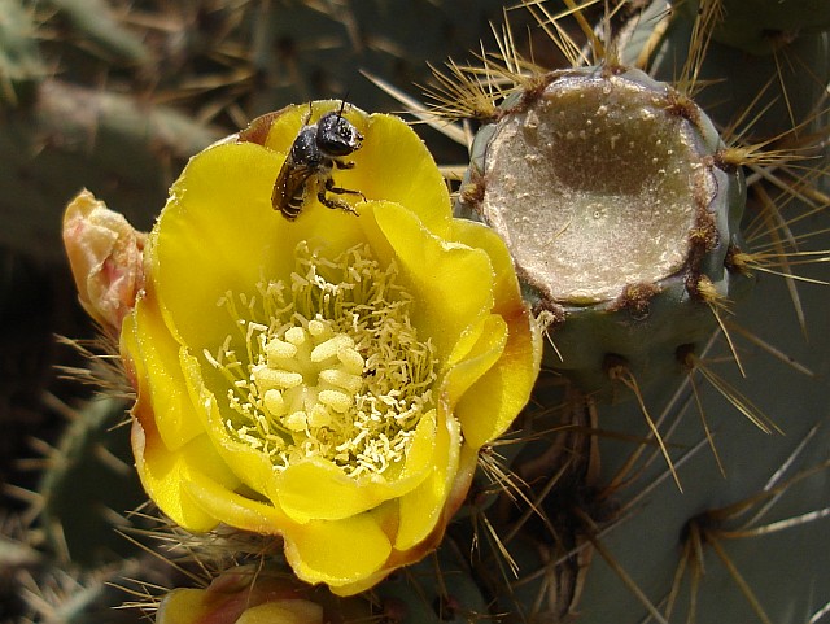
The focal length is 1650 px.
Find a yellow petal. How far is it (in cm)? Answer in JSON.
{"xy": [515, 353], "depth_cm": 18.6}
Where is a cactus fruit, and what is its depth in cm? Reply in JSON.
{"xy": [612, 217], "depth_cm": 20.4}
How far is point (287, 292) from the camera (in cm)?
21.7
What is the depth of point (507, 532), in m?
0.218
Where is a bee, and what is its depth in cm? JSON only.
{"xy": [317, 165], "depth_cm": 19.5}
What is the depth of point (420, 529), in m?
0.180
